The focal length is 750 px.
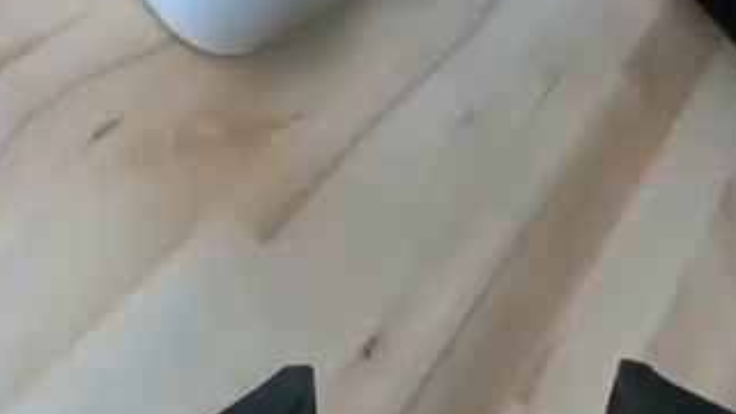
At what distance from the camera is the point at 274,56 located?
0.976 ft

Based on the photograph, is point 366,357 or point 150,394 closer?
point 150,394

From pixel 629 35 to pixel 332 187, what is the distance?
0.216 meters

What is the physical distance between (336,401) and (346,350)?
1.9cm

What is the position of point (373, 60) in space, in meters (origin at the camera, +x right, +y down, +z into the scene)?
(0.003, -0.061, 0.320)

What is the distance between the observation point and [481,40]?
35.5cm

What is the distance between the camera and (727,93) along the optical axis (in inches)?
17.04

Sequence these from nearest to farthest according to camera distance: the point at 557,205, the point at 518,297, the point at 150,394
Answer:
the point at 150,394
the point at 518,297
the point at 557,205

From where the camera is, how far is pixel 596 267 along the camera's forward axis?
0.334 meters

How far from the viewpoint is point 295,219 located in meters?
0.274

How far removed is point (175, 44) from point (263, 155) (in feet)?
0.167

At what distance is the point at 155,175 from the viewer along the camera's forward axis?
0.838 feet

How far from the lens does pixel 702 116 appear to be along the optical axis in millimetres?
413

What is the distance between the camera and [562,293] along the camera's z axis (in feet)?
1.044

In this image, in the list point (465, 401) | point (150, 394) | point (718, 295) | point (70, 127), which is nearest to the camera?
point (150, 394)

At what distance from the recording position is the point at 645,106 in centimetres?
39.3

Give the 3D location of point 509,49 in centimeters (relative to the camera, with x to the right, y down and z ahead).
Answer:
(6.8, -7.4, 36.1)

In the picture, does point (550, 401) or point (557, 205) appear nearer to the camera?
point (550, 401)

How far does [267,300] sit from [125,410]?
0.196ft

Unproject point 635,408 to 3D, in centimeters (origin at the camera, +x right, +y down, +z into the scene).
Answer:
(3.4, 2.5, 9.1)

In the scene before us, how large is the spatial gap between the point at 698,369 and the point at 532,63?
0.165 meters

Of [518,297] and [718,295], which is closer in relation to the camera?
[518,297]

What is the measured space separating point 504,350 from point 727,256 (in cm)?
16.1
